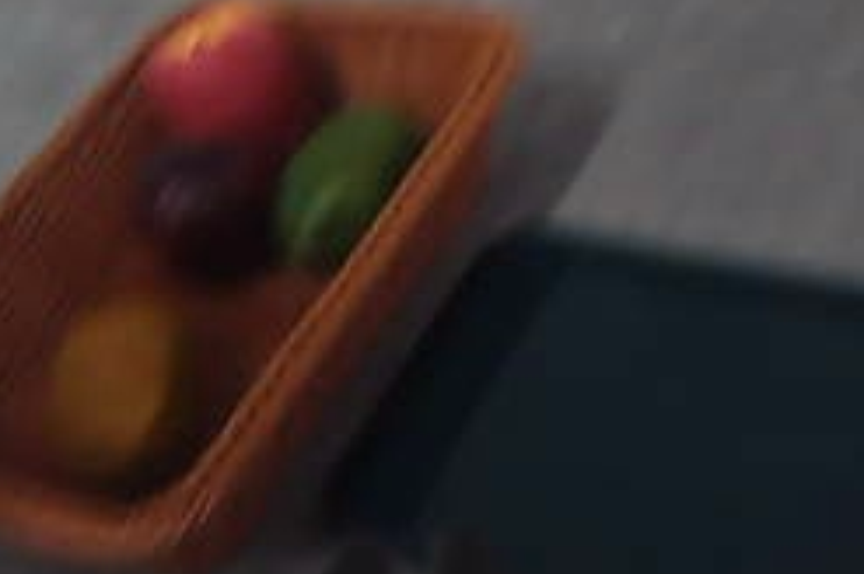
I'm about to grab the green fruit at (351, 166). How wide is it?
roughly 1.6 inches
